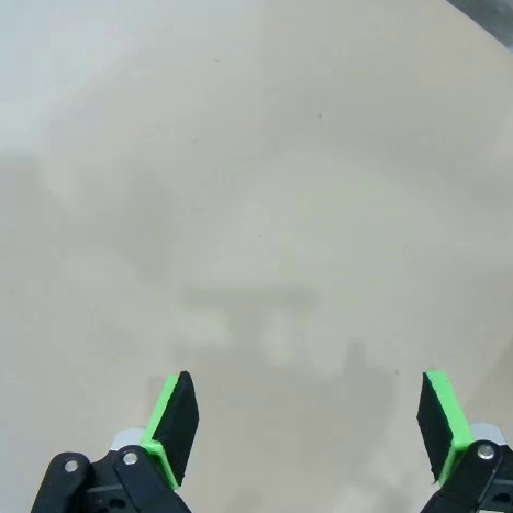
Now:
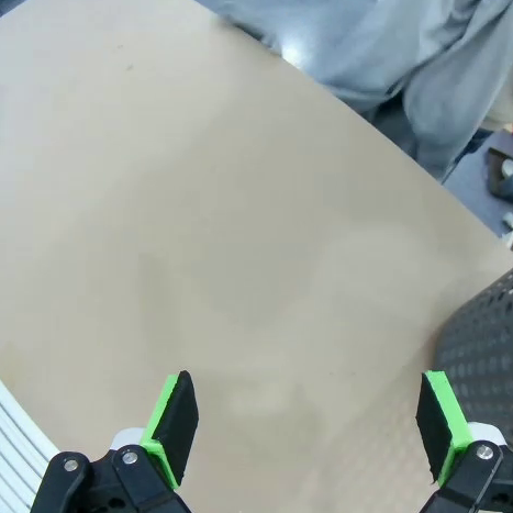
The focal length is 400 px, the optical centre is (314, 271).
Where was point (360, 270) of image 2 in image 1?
[435, 192]
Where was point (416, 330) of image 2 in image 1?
out of view
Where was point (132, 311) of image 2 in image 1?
[53, 298]
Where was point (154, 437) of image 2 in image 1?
on the gripper
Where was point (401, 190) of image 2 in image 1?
[478, 68]
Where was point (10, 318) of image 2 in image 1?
out of view
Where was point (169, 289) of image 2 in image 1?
[108, 253]
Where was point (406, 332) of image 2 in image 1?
[510, 291]
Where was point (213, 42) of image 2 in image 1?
out of view
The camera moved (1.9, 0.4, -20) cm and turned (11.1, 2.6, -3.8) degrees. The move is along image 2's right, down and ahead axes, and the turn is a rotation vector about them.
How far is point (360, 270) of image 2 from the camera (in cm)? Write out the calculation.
Match in image 1: (435, 192)
Lens distortion: too large to triangulate
Depth ≈ 48.4 cm
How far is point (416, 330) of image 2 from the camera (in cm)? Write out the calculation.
Match in image 1: out of view, so can't triangulate
Depth ≈ 47.8 cm
